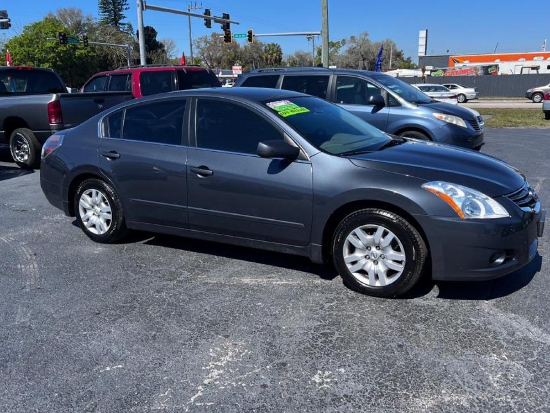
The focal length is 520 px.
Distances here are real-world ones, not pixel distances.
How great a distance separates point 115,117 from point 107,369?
3010 millimetres

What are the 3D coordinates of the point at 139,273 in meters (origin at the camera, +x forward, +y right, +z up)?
(4.71, -1.24, -0.61)

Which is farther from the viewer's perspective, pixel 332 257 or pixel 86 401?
pixel 332 257

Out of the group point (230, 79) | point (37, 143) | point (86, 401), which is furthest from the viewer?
point (230, 79)

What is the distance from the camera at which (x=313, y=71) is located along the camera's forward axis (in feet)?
31.1

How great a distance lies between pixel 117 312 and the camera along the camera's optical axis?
12.9 ft

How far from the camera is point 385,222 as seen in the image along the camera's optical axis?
385 cm

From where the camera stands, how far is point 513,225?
3.72 metres

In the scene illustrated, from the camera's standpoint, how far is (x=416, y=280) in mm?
3845

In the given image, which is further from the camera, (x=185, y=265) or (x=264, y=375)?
(x=185, y=265)

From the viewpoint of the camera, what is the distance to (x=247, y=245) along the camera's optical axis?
4572 mm

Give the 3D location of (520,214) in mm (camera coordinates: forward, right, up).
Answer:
(3789, 1803, -56)

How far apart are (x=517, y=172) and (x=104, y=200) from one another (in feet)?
13.1

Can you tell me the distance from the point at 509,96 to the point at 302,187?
50501mm

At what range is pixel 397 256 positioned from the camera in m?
3.87

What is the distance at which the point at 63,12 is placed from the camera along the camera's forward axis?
66.7 metres

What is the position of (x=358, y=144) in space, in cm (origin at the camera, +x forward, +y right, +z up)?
(460, 74, 55)

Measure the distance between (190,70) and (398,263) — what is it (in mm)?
8897

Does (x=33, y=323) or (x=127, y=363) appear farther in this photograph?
(x=33, y=323)

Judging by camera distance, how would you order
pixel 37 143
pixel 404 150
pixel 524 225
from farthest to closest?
pixel 37 143, pixel 404 150, pixel 524 225

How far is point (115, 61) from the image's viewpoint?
6662 centimetres

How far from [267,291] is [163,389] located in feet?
4.81

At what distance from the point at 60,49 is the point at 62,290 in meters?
63.2
